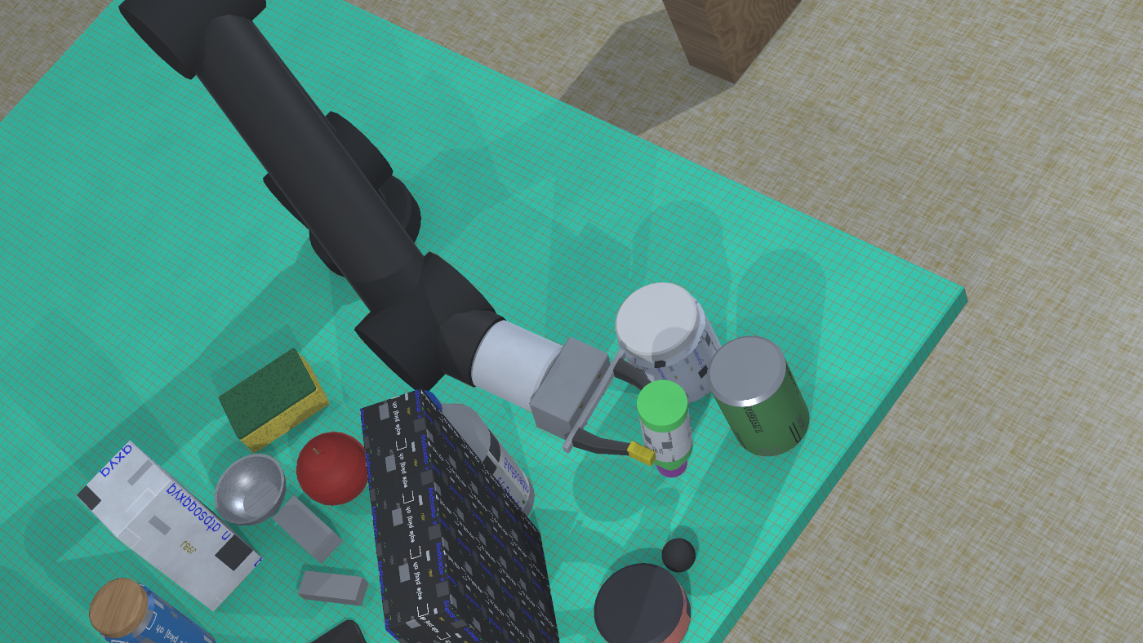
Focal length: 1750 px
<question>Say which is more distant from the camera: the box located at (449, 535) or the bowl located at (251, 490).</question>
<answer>bowl</answer>
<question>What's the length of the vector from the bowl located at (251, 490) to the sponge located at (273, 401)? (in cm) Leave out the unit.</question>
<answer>10</answer>
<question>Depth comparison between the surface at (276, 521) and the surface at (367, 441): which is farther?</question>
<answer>surface at (276, 521)</answer>
